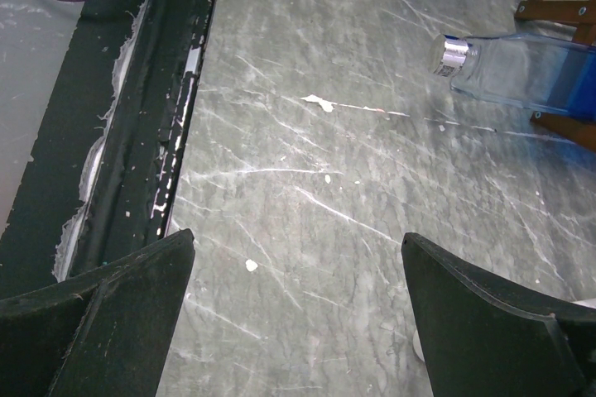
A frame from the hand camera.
If the image centre were the origin and the x-axis pointed right, would the silver cap at x=450, y=47's x value be positive or negative?
a: negative b: positive
Answer:
b
Which way should a virtual pan shift the view, right or left, so that the bottle at x=528, y=70 drifts toward the edge?
a: right b: left
Answer:
b
